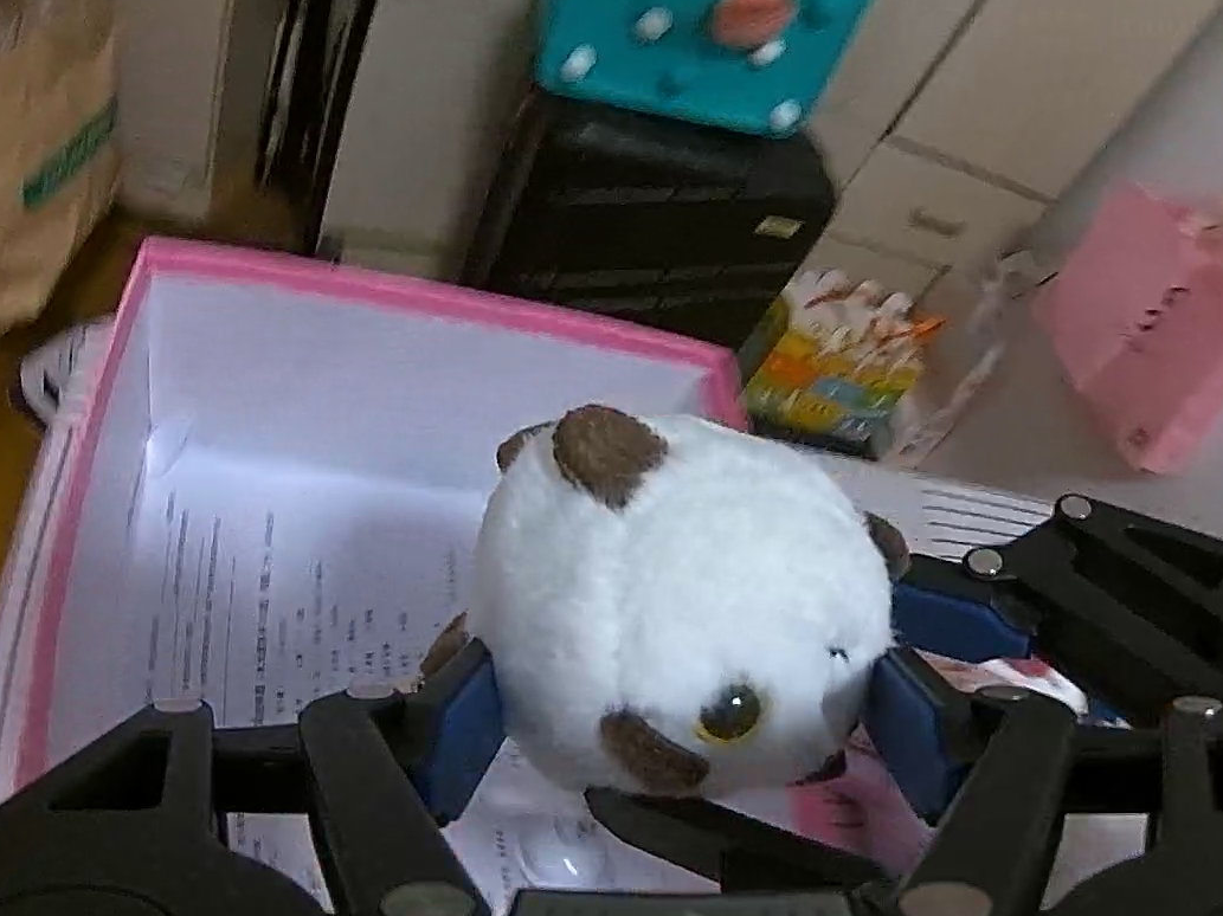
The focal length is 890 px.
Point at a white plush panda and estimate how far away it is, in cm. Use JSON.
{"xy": [681, 598], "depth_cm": 11.6}
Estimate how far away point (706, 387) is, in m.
0.306
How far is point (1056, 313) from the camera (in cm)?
109.4
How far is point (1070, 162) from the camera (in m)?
1.164
